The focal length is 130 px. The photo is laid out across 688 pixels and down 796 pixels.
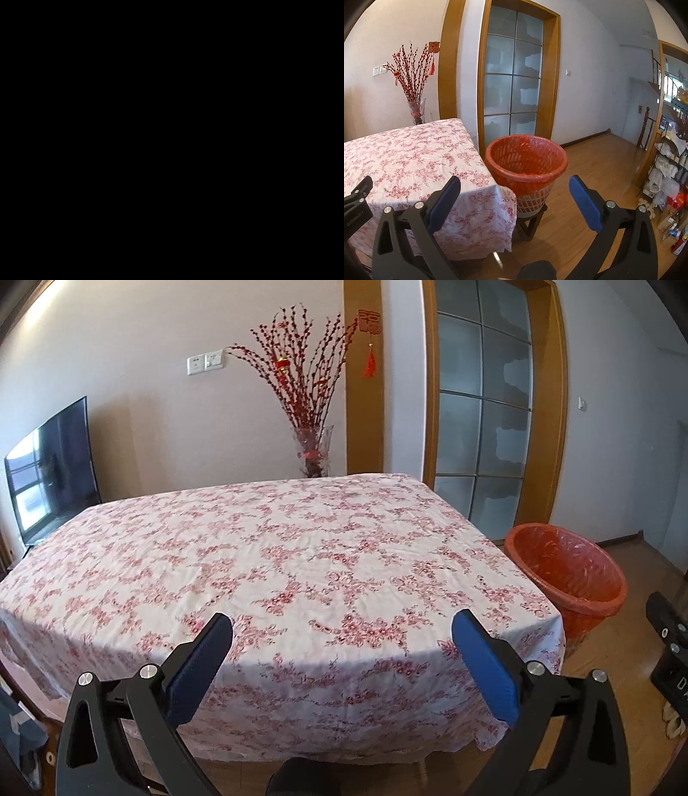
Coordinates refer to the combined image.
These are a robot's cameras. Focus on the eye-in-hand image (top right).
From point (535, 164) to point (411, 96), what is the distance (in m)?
0.83

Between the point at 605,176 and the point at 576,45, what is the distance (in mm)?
1988

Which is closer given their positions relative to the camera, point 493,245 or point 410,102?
point 493,245

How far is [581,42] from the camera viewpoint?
4.985 feet

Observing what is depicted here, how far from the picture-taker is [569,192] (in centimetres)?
123.5

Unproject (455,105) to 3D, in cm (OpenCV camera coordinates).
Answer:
(-52.8, -31.5, 106.8)

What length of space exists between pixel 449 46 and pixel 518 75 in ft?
3.29

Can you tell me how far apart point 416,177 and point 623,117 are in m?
5.72

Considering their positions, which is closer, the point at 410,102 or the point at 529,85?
the point at 410,102

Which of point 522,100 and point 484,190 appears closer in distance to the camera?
point 484,190

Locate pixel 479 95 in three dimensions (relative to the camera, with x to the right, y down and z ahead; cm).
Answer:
(-33.3, -42.2, 114.4)

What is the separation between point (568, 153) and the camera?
203.7 centimetres

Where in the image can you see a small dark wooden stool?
(529, 224)

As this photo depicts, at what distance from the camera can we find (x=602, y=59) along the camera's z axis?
1939mm

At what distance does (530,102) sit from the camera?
1.85 m

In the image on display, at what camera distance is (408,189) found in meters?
0.22

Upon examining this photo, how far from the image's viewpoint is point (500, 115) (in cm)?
169.7

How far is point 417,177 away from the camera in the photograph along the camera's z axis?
26.0 cm

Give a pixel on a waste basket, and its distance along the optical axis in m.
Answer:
(526, 159), 0.608 m
